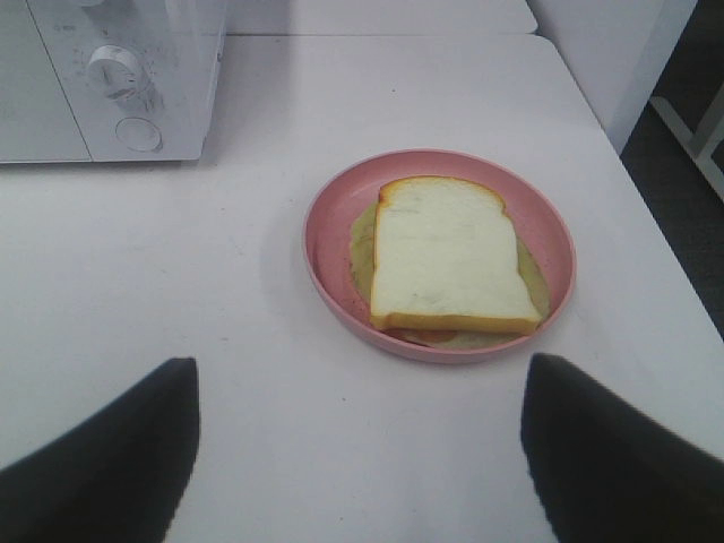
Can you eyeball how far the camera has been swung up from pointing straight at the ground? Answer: 39°.
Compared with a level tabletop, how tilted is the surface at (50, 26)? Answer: 89°.
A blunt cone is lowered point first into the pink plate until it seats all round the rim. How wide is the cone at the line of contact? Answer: 20 centimetres.
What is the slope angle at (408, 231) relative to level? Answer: 1°.
